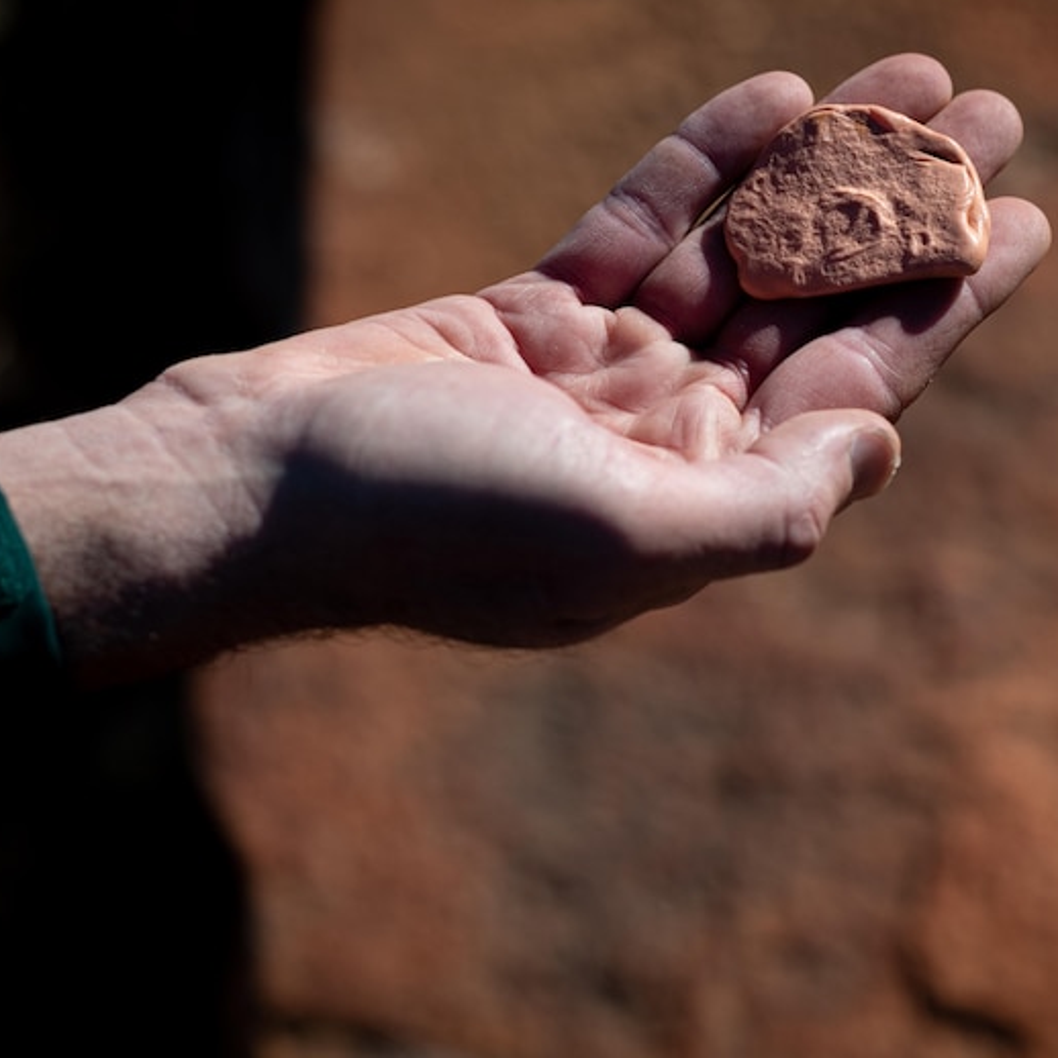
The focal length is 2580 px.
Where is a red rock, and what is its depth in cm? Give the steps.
Pixel: (856, 205)
Endpoints: (726, 223), (981, 188)
Apparent size = sqrt((981 - 726)^2 + (223 - 188)^2) = 257 px
Physical size: about 5.4 cm
Depth = focal length * physical size / apparent size = 2580 * 5.4 / 257 = 54.2 cm
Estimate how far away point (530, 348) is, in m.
0.541
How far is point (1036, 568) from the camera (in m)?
0.687
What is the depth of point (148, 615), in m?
0.498
